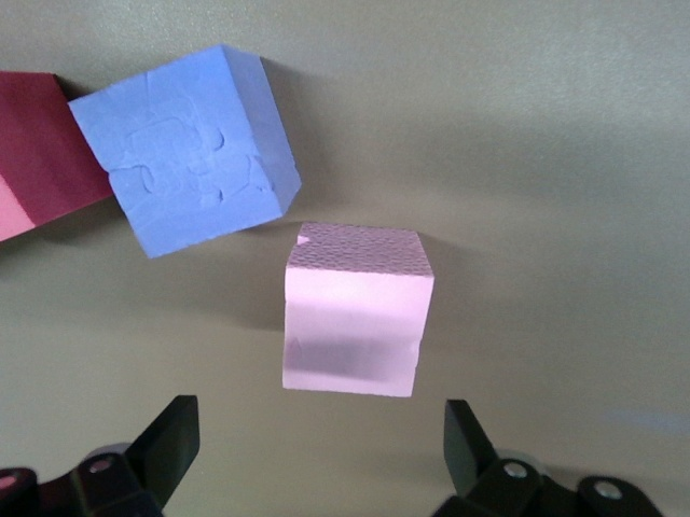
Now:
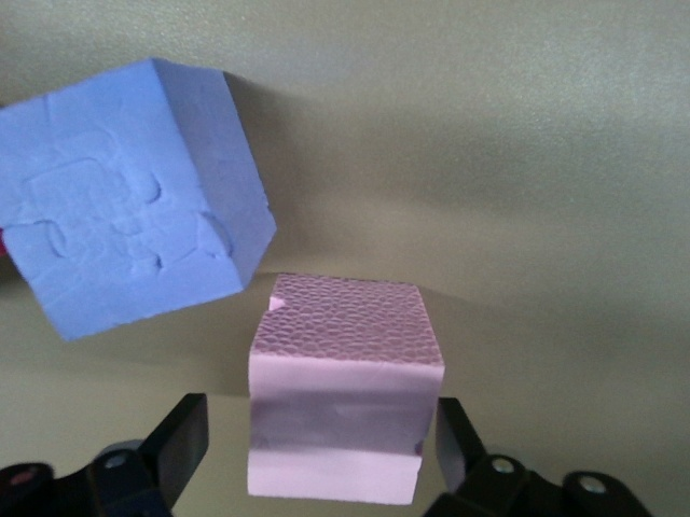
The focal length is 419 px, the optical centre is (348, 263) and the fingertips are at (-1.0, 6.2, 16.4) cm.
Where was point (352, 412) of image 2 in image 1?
[363, 315]
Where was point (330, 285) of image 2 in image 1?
[345, 230]
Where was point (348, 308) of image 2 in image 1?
[360, 243]
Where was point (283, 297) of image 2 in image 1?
[307, 236]
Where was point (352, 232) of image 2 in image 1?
[362, 186]
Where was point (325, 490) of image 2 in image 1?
[342, 384]
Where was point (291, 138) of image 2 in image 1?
[313, 109]
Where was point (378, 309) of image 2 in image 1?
[384, 244]
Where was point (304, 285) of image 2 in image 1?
[324, 229]
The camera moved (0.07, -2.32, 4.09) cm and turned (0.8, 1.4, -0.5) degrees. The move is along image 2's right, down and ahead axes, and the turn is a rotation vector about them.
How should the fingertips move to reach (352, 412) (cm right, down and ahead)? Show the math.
Match in image 1: (363, 315)
Lens distortion: small
Corrected for the turn = (363, 315) rotated by (-0.8, -1.4, 0.5) degrees = (352, 321)
Shift in y = 321 − 412 = -91 px
Pixels from centre = 321 − 263 = 58 px
Depth = (focal length × move down − pixels from centre × move ahead) ÷ shift = (419 × (-2.32) − 58 × 4.09) ÷ (-91) = (-972.08 − 237.22) ÷ (-91) = -1209.3 ÷ (-91) = 13.3 cm
Right of the camera = (x − centre x) × depth ÷ focal length = (352 − 348) × 13.3 ÷ 419 = 0.1 cm
Down from the camera = (y − centre y) × depth ÷ focal length = (412 − 263) × 13.3 ÷ 419 = 4.7 cm
Offset = (right, down, depth) − fingertips = (0.1, 4.7, 13.3) − (-1.0, 6.2, 16.4) = (1.1, -1.5, -3.1) cm
Would the fingertips close on that exact spot? maybe
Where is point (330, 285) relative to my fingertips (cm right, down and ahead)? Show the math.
Match in image 1: (345, 230)
Lens distortion: small
Corrected for the turn = (345, 230) rotated by (-0.8, -1.4, 0.5) degrees = (335, 236)
Shift in y = 236 − 285 = -49 px
Pixels from centre = 236 − 263 = -27 px
Depth = (focal length × move down − pixels from centre × move ahead) ÷ shift = (419 × (-2.32) − (-27) × 4.09) ÷ (-49) = (-972.08 − (-110.43)) ÷ (-49) = -861.65 ÷ (-49) = 17.6 cm
Right of the camera = (x − centre x) × depth ÷ focal length = (330 − 348) × 17.6 ÷ 419 = -0.8 cm
Down from the camera = (y − centre y) × depth ÷ focal length = (285 − 263) × 17.6 ÷ 419 = 0.9 cm
Offset = (right, down, depth) − fingertips = (-0.8, 0.9, 17.6) − (-1.0, 6.2, 16.4) = (0.2, -5.3, 1.2) cm
Would the fingertips close on that exact spot? no
